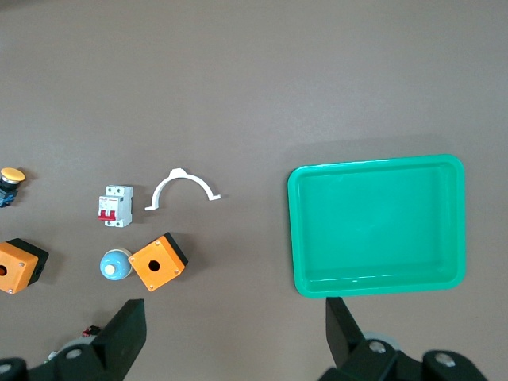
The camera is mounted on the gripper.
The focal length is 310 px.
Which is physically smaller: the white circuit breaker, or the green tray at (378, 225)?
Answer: white circuit breaker
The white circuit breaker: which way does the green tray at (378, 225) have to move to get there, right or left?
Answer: left
